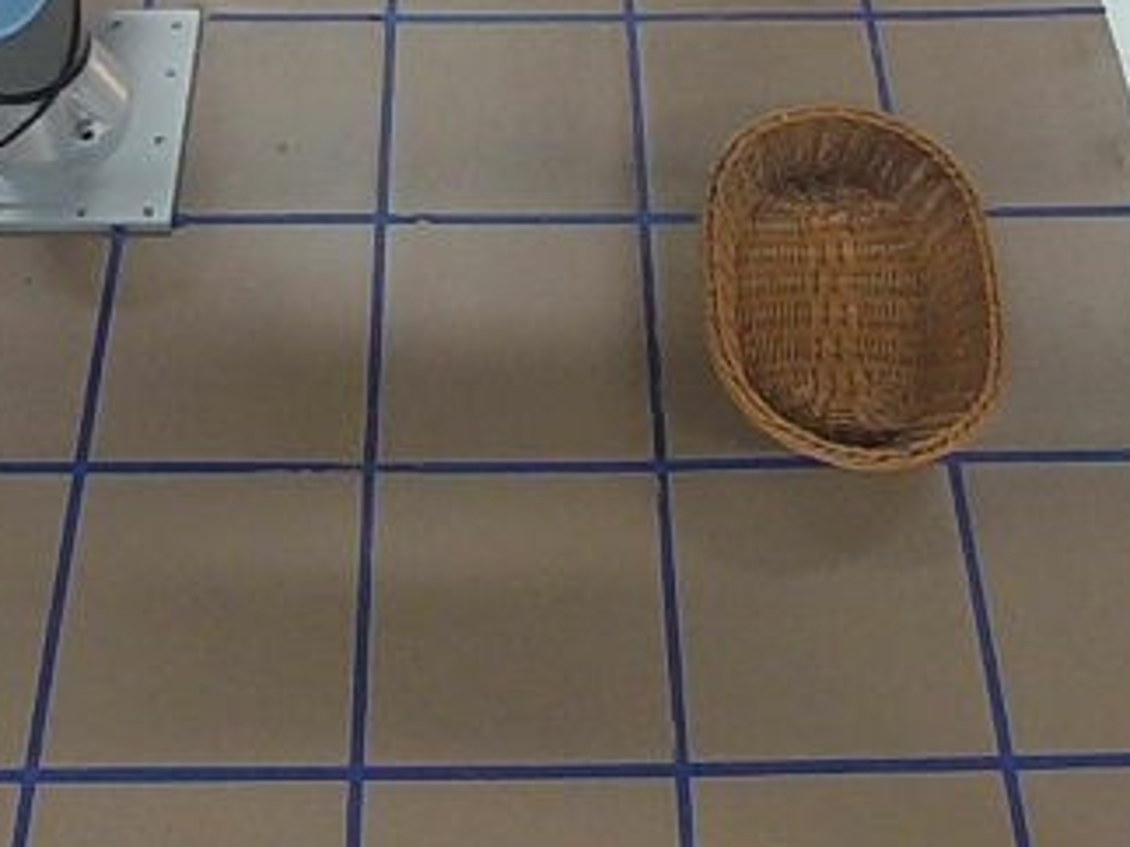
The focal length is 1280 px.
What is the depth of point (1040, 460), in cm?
105.9
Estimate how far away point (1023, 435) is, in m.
1.072
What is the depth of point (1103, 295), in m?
1.140
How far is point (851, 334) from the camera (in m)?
1.102
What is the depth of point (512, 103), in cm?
125.3
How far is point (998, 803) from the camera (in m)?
0.929
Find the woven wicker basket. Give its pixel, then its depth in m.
(851, 253), 1.141 m
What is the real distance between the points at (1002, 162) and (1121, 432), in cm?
28.1
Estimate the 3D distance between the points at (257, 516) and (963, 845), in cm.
58.5
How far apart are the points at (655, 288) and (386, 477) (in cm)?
29.3
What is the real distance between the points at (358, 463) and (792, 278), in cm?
41.0
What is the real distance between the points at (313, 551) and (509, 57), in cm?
52.6
